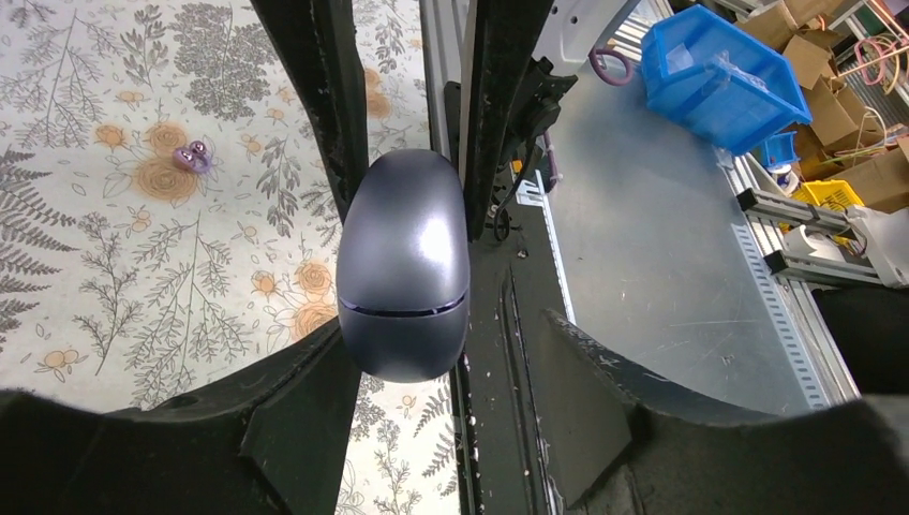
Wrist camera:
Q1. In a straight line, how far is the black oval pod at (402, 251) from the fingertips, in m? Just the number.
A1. 0.064

